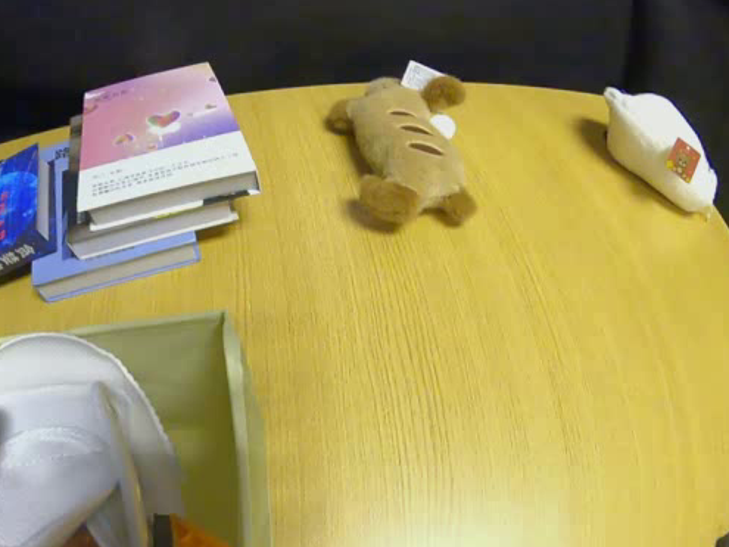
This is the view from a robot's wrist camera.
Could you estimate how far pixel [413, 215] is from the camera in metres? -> 0.448
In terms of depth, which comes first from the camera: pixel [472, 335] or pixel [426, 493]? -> pixel [426, 493]
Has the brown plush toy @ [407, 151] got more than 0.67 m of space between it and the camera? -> No
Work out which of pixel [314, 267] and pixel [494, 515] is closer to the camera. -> pixel [494, 515]
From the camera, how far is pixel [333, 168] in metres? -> 0.526
